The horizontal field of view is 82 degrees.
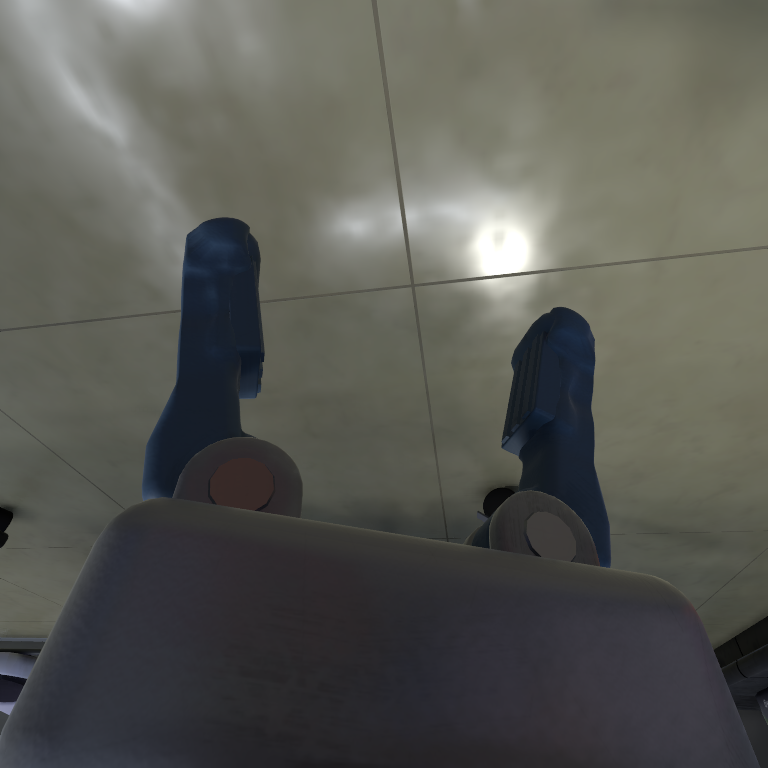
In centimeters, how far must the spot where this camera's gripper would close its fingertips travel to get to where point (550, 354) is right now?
4.2

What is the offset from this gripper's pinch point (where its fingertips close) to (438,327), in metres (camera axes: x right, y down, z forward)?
(0.055, -0.037, 0.359)

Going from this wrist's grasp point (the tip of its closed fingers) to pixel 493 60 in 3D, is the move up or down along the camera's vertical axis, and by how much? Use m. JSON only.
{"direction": "up", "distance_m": 0.197}

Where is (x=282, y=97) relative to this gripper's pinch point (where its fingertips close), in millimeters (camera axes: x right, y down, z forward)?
(-78, -186, 204)

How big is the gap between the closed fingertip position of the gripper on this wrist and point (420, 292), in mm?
335

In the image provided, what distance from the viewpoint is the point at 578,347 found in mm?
111

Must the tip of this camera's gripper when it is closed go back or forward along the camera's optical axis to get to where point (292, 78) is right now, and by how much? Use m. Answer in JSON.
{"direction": "forward", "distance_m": 0.195}

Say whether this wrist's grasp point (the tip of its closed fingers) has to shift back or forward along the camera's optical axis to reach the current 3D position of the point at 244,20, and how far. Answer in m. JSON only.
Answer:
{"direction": "forward", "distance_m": 0.172}

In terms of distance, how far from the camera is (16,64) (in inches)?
12.49

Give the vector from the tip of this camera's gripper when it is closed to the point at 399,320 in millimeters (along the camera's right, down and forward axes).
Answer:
(13, -44, 354)

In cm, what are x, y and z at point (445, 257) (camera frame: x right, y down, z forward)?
(5.8, -11.9, 41.6)

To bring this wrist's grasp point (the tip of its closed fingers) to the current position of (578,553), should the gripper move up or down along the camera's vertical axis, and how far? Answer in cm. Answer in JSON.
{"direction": "down", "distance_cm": 5.1}

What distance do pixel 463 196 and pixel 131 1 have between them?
0.262 m

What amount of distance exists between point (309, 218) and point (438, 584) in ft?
1.283

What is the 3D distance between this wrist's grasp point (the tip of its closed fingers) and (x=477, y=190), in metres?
0.293

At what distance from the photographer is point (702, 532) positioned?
809 mm

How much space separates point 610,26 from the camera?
0.287 metres

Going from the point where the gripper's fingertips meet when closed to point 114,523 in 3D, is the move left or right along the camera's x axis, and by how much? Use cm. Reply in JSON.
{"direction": "left", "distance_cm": 3.1}

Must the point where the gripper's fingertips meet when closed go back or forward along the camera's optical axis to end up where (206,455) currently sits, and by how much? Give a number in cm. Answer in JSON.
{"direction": "back", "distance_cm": 5.4}

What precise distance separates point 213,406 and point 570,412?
7.3 centimetres
